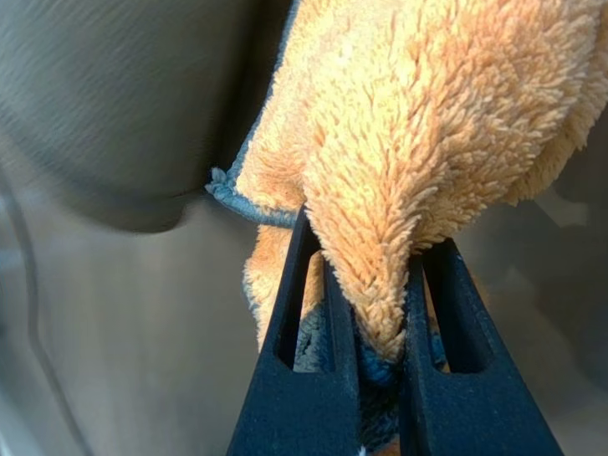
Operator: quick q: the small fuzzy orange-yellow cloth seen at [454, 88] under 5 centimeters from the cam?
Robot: No.
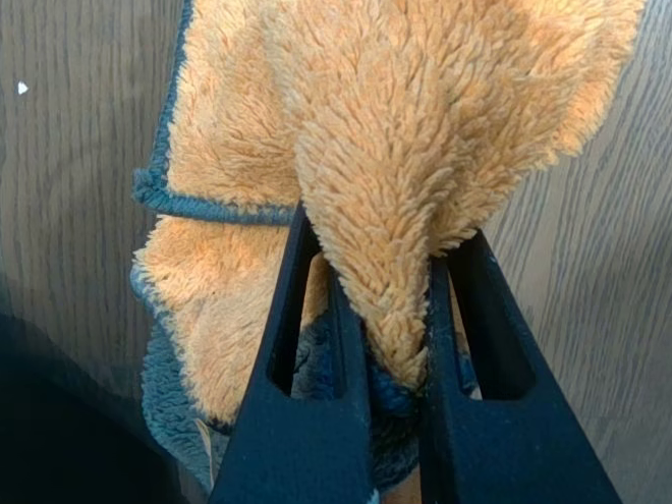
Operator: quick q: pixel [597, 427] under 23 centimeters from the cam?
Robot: No.
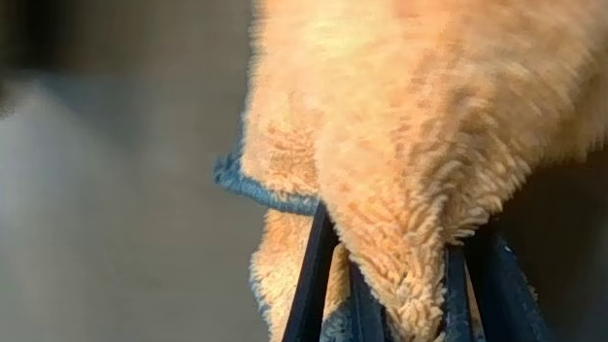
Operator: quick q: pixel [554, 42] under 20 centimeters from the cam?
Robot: Yes.
